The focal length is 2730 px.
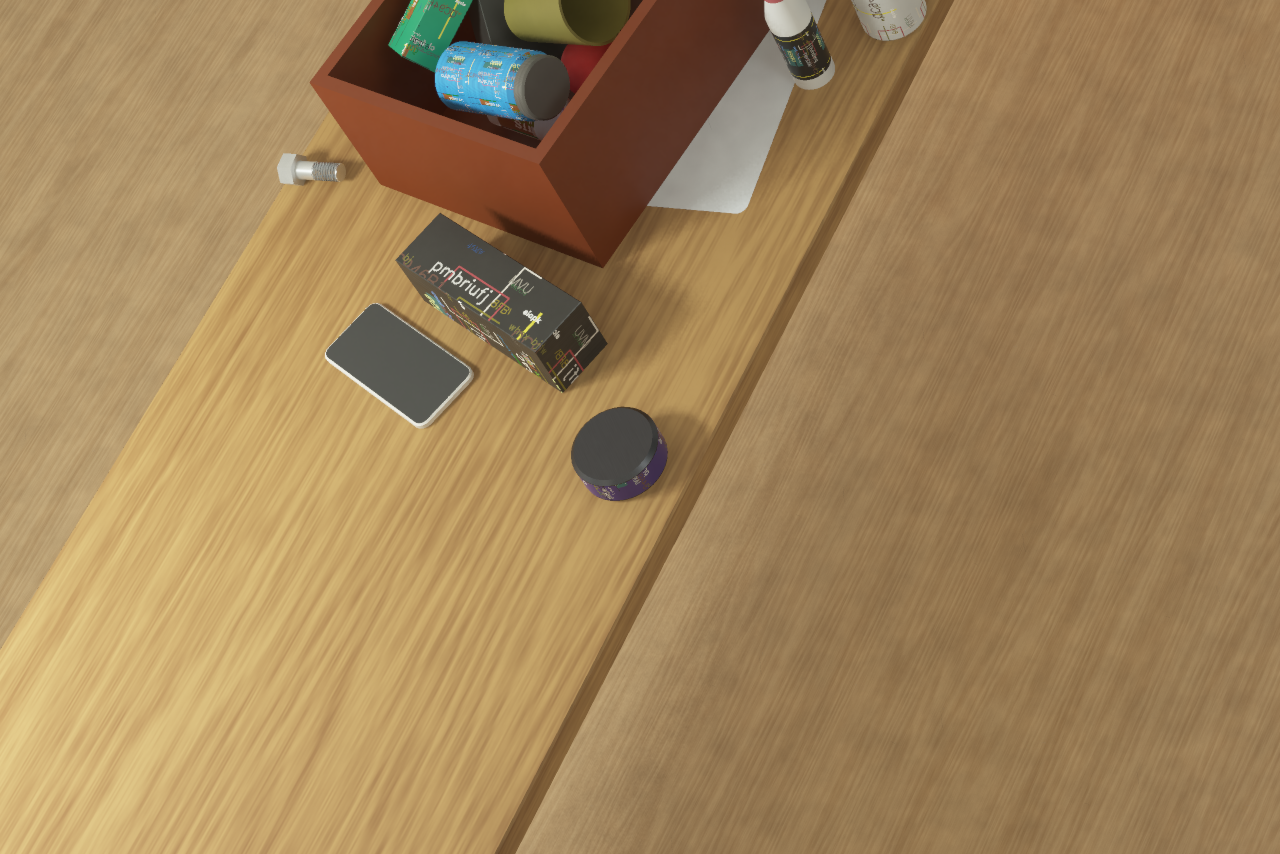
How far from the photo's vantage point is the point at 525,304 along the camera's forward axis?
2.565m

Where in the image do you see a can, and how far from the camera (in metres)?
(619, 453), 2.482 metres

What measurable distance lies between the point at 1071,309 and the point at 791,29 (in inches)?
37.18

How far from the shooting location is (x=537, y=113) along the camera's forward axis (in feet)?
8.429

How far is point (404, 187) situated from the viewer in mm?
2782

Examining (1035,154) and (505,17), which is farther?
(1035,154)

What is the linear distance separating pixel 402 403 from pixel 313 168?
32.9 cm

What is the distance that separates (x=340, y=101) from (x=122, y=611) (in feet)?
1.773

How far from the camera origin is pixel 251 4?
4.272 metres

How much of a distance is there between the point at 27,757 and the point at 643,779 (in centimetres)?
92.4

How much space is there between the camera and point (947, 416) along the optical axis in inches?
134.34

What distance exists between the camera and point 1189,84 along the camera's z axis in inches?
140.07

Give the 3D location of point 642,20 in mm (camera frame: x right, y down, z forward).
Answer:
(2, -383, 2572)

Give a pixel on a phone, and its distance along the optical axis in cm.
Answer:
(399, 365), 266.6 cm

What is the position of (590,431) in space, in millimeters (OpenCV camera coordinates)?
(-45, 4, 2507)

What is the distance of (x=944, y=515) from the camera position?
10.948 ft

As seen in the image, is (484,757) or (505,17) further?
(505,17)

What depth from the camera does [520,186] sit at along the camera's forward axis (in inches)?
102.13

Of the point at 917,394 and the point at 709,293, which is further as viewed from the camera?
the point at 917,394
